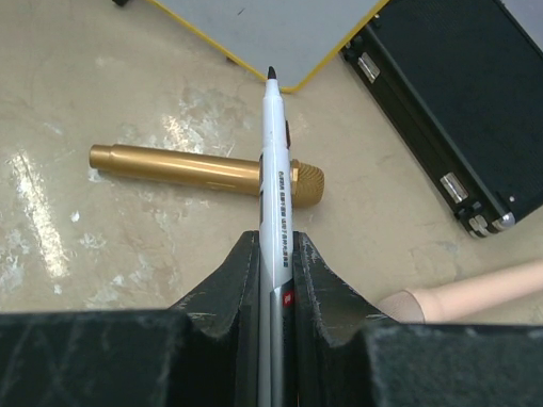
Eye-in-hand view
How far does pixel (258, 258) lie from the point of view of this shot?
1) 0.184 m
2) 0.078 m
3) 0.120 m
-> 3) 0.120 m
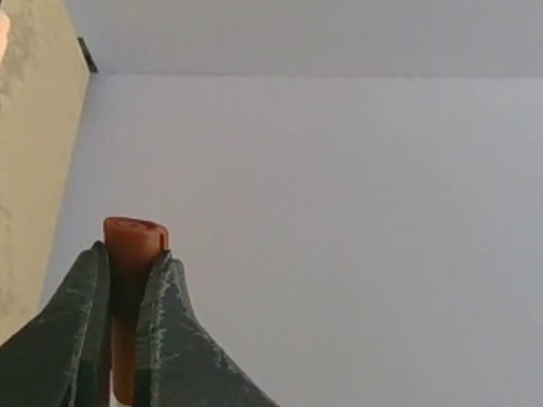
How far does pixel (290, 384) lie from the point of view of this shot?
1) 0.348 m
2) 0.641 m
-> 2) 0.641 m
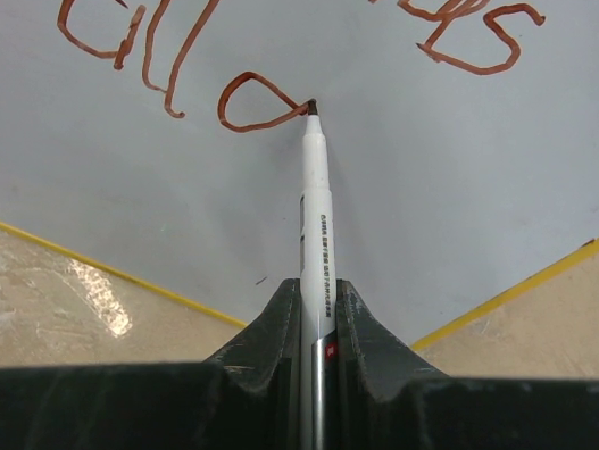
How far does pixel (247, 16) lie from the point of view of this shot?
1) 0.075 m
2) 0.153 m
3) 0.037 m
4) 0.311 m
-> 2) 0.153 m
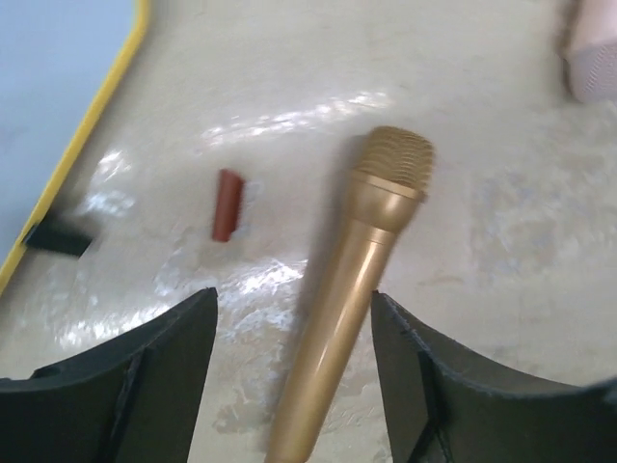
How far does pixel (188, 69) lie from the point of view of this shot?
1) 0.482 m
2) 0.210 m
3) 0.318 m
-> 2) 0.210 m
